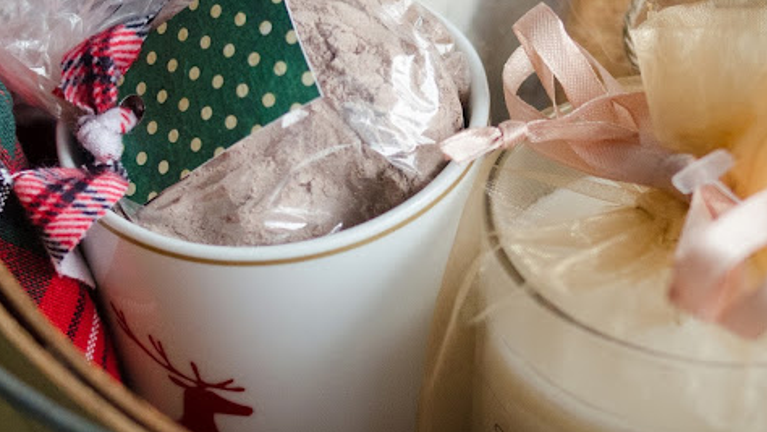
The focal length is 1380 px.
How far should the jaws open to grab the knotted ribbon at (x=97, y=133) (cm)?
2.1 cm

